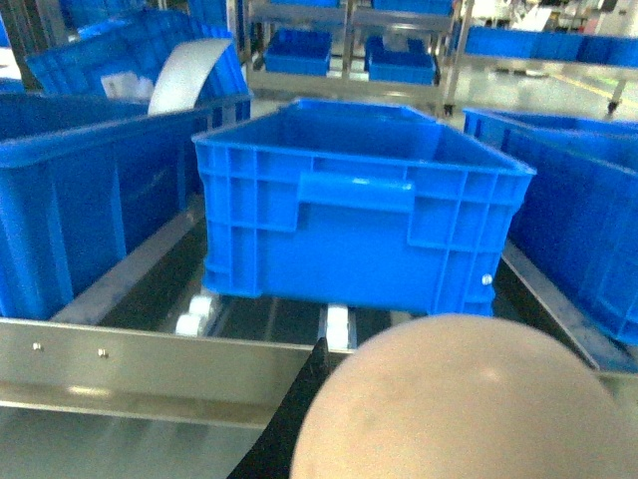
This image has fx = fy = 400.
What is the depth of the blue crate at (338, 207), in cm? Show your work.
Real size ≈ 28.8 cm
Endpoints: (205, 195), (508, 223)
Size in pixels = √((508 - 205)² + (223 - 195)²) = 304 px
Distance from the camera = focal length × real size / size in pixels = 400 × 28.8 / 304 = 37.9 cm
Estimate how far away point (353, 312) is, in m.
0.44
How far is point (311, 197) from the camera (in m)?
0.36
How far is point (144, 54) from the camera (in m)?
0.73
